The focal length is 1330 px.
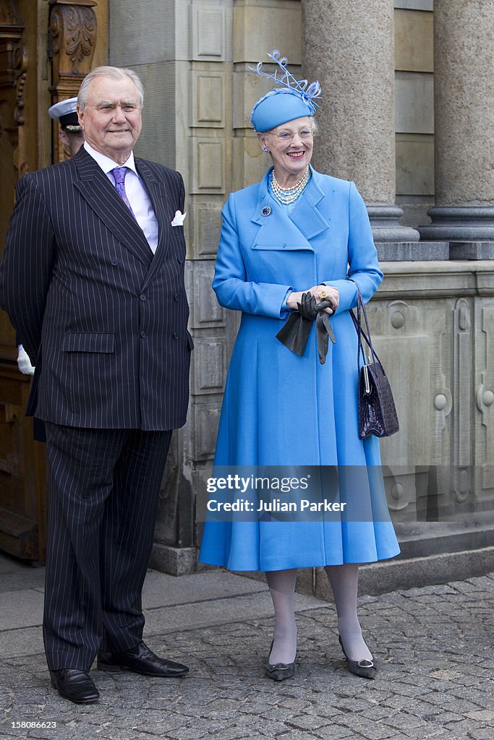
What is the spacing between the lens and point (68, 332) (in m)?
4.42

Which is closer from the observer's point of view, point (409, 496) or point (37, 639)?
point (37, 639)

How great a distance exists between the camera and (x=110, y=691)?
180 inches

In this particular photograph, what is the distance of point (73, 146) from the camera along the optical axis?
556cm

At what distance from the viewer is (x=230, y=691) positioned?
4.59 m

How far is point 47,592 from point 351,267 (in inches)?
62.4

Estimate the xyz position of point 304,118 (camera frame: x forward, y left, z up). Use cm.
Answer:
(467, -20, 88)

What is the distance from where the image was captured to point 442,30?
6578 millimetres

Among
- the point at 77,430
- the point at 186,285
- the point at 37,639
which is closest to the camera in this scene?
the point at 77,430

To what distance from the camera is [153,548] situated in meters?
6.48

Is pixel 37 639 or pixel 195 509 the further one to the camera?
pixel 195 509

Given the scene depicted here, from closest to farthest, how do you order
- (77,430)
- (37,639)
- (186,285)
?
(77,430), (37,639), (186,285)

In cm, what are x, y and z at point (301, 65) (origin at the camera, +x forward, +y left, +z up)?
(645, -26, 148)

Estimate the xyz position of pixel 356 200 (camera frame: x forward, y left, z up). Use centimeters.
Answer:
(482, -40, 61)

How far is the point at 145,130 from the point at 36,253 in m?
2.03

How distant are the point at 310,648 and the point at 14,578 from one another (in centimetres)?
194

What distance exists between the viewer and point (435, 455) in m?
6.34

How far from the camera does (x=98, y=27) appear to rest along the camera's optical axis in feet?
20.9

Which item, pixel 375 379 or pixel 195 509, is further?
pixel 195 509

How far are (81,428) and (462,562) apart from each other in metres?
2.49

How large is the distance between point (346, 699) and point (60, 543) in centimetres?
110

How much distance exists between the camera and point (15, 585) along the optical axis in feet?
20.7

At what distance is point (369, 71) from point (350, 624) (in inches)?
104
